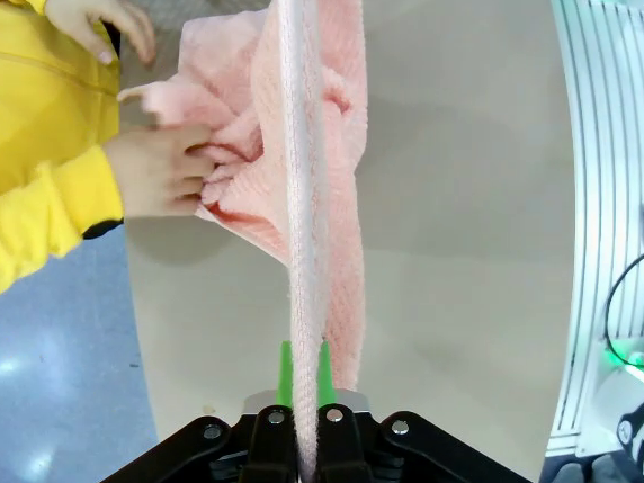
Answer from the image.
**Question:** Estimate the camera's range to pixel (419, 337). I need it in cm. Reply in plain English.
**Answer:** The distance from the camera to pixel (419, 337) is 48.6 cm.

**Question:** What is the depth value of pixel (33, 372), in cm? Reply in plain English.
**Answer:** The distance from the camera to pixel (33, 372) is 169.1 cm.

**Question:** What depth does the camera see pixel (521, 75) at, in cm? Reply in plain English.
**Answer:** The range from the camera to pixel (521, 75) is 42.9 cm.

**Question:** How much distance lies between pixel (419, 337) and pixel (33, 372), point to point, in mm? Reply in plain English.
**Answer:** Taking depth into account, pixel (419, 337) and pixel (33, 372) are 2109 mm apart.

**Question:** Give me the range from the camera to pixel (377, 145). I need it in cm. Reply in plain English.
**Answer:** From the viewpoint of this photo, pixel (377, 145) is 46.6 cm away.

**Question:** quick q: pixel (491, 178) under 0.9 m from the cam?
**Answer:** Yes

